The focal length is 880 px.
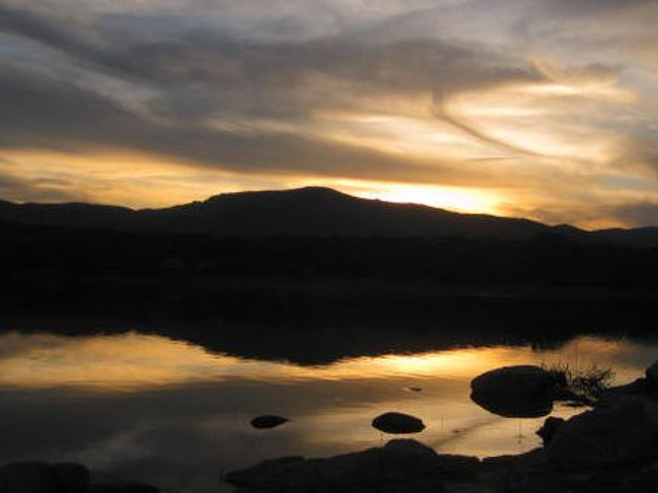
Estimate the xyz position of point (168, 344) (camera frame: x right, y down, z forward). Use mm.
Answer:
(-4953, 3044, 27502)

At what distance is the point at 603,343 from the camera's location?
32.3 m

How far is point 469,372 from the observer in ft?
76.9

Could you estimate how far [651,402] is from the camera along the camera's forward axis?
47.5 ft

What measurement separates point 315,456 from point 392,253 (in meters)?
61.5

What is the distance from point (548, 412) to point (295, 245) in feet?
207

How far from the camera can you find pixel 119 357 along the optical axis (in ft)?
79.6

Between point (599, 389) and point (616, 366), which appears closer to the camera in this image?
point (599, 389)

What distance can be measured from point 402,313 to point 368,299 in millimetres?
8782

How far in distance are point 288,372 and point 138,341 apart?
7.41 m

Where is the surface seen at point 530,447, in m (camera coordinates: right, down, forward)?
(3.29, 3.29, 14.30)

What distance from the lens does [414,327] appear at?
35447 mm

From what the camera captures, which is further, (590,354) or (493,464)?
(590,354)

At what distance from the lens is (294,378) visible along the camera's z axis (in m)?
21.5

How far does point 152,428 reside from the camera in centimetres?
1521

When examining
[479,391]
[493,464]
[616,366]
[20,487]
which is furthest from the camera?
[616,366]

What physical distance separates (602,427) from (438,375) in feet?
35.5

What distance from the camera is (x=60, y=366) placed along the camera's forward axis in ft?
72.9

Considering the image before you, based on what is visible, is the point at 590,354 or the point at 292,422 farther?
the point at 590,354

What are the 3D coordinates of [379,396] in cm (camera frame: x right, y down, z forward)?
(109, 324, 1895)

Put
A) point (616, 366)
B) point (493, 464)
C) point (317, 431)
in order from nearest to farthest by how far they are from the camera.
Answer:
1. point (493, 464)
2. point (317, 431)
3. point (616, 366)

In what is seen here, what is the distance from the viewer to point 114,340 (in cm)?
2814

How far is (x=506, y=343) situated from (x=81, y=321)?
51.8 feet
